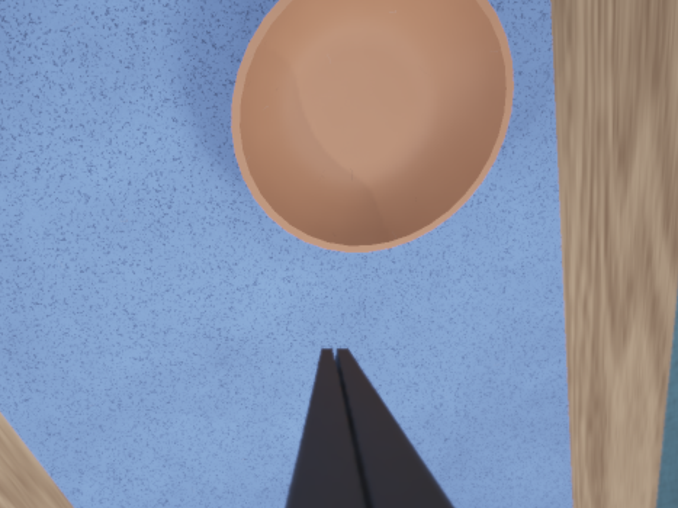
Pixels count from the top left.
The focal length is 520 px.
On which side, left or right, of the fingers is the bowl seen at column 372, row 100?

Right

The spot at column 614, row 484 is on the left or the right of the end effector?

Right

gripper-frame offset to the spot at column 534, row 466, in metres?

Right 0.152 m / down 0.189 m / forward 0.152 m

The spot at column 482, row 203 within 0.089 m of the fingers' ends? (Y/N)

N

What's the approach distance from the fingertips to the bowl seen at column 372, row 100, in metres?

About 0.120 m

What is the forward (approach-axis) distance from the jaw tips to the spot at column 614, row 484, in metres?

About 0.166 m

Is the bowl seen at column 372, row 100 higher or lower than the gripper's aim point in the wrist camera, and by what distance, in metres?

Up 0.043 m

